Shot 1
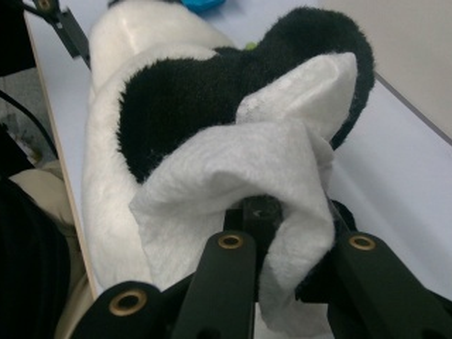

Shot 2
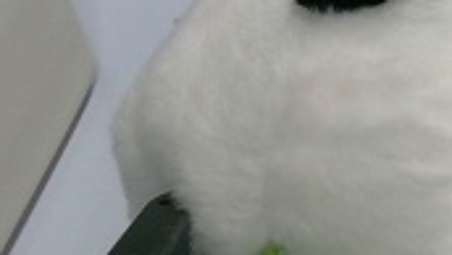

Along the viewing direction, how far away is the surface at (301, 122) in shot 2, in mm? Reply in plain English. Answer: The estimated depth of the surface at (301, 122) in shot 2 from the camera is 81 millimetres.
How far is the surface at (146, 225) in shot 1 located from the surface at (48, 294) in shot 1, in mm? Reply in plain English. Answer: The surface at (146, 225) in shot 1 and the surface at (48, 294) in shot 1 sit about 321 millimetres from each other.
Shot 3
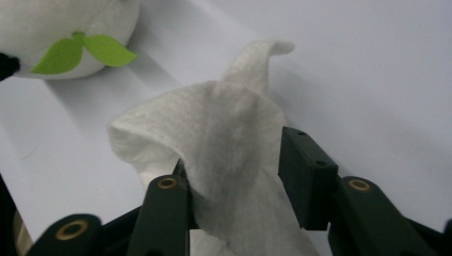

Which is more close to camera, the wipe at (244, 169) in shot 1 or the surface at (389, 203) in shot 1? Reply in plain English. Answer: For the wipe at (244, 169) in shot 1 versus the surface at (389, 203) in shot 1, closer to the camera is the wipe at (244, 169) in shot 1.
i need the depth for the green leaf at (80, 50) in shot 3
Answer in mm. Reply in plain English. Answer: The depth of the green leaf at (80, 50) in shot 3 is 151 millimetres.
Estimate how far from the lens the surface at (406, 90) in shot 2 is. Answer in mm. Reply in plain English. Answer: From where the picture was taken, the surface at (406, 90) in shot 2 is about 75 millimetres away.
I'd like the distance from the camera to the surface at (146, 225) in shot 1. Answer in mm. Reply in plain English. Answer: The camera is separated from the surface at (146, 225) in shot 1 by 97 millimetres.
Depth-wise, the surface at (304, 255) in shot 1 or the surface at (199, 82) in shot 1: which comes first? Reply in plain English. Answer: Comparing the surface at (304, 255) in shot 1 and the surface at (199, 82) in shot 1, the smaller distance from the camera belongs to the surface at (304, 255) in shot 1.
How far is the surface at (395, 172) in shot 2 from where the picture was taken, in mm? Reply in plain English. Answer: Seen from the camera, the surface at (395, 172) in shot 2 lies at a depth of 74 millimetres.
